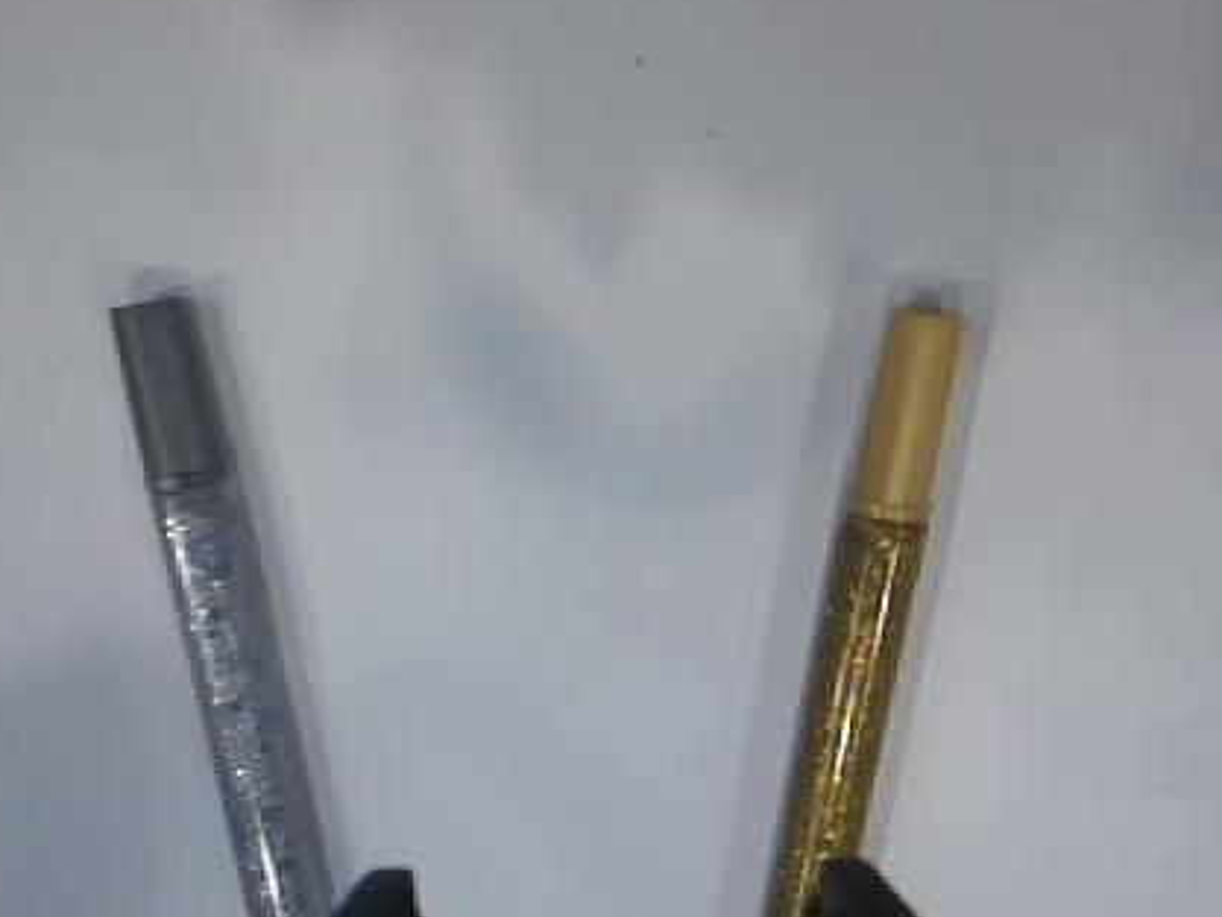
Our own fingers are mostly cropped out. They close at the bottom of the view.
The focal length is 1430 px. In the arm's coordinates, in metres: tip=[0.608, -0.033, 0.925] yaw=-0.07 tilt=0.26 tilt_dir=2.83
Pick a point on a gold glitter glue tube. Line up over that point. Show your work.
Gold glitter glue tube: pixel (877, 558)
Where the gripper would land: (783, 486)
Offset right in the image: about 0.017 m
Offset up in the image: about -0.007 m
Image right, in the arm's axes = (cos(yaw), sin(yaw)) = (cos(-0.07), sin(-0.07)) = (0.998, -0.070)
Image up, in the arm's axes = (-sin(yaw), cos(yaw)) = (0.070, 0.998)
Move = offset right * image right + offset up * image up = 0.017 * (0.998, -0.070) + (-0.007) * (0.070, 0.998) = (0.016, -0.008) m
Target = tip + move = (0.608, -0.033) + (0.016, -0.008) = (0.624, -0.041) m
Distance to move = sqrt(0.016^2 + (-0.008)^2) = 0.018 m
Lined up already (within 0.02 m)? 0.018 < 0.02, so yes
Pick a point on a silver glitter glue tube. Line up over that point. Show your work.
Silver glitter glue tube: pixel (224, 616)
Where the gripper would land: (783, 486)
Offset right in the image: about -0.098 m
Offset up in the image: about -0.028 m
Image right, in the arm's axes = (cos(yaw), sin(yaw)) = (cos(-0.07), sin(-0.07)) = (0.998, -0.070)
Image up, in the arm's axes = (-sin(yaw), cos(yaw)) = (0.070, 0.998)
Move = offset right * image right + offset up * image up = -0.098 * (0.998, -0.070) + (-0.028) * (0.070, 0.998) = (-0.100, -0.021) m
Target = tip + move = (0.608, -0.033) + (-0.100, -0.021) = (0.508, -0.054) m
Distance to move = sqrt((-0.100)^2 + (-0.021)^2) = 0.102 m
Lined up already (within 0.02 m)? 0.102 >= 0.02, so no
